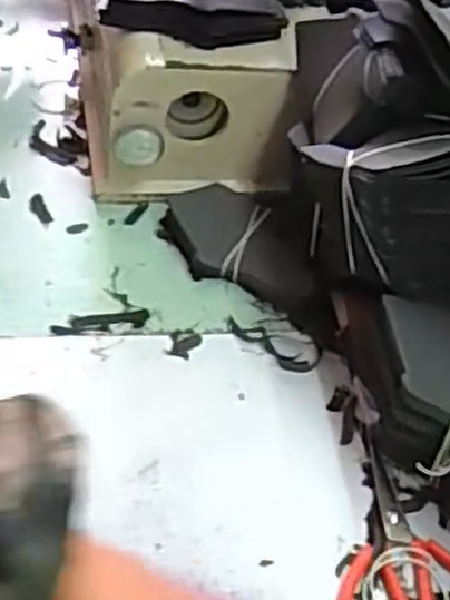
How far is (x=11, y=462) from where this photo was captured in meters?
0.388

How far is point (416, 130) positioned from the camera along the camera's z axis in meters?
0.659

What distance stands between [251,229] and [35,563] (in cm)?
48.7

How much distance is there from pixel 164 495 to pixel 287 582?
4.35 inches

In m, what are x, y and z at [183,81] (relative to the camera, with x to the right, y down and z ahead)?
(-0.035, -0.192, 0.763)

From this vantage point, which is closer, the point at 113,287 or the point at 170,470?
the point at 170,470

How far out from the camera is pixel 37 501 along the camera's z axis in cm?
36.9

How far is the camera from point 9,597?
363 mm

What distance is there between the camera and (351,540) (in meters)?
0.623

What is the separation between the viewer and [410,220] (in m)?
0.595

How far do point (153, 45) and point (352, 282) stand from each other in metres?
0.280

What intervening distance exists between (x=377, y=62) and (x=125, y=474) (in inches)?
14.32

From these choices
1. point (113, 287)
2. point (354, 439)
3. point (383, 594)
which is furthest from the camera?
point (113, 287)

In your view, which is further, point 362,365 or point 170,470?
point 362,365

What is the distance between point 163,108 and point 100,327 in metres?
0.206

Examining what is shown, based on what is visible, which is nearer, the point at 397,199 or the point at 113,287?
the point at 397,199

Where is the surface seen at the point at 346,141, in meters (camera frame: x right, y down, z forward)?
(0.100, -0.129, 0.690)

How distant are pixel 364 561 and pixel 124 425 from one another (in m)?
0.208

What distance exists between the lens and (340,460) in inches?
26.15

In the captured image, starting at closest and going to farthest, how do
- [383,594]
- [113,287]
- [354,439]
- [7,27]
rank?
1. [383,594]
2. [354,439]
3. [113,287]
4. [7,27]

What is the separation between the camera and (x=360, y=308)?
2.407 feet

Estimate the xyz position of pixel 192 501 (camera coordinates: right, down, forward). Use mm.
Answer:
(-23, 148, 633)

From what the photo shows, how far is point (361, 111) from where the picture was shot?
0.677 meters
